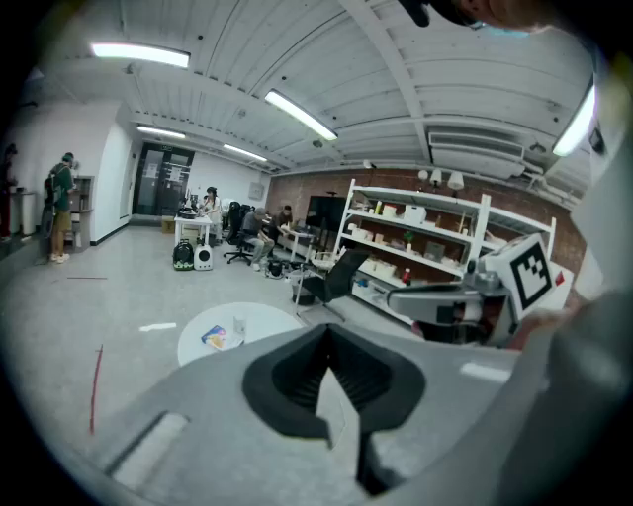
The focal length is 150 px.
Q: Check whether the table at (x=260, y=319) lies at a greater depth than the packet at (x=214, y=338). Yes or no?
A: Yes
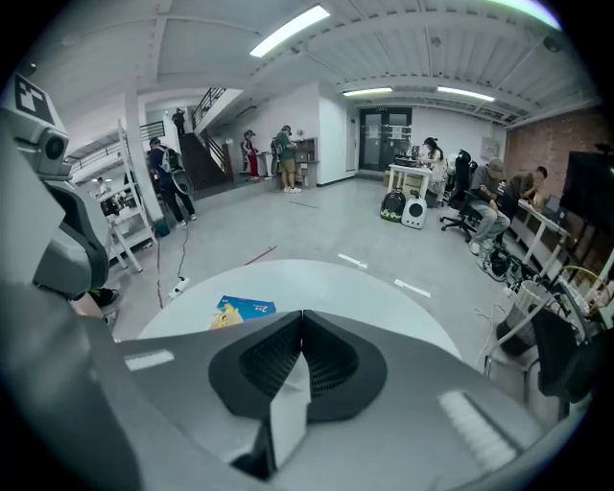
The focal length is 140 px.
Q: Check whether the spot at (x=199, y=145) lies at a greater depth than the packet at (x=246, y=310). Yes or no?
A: Yes
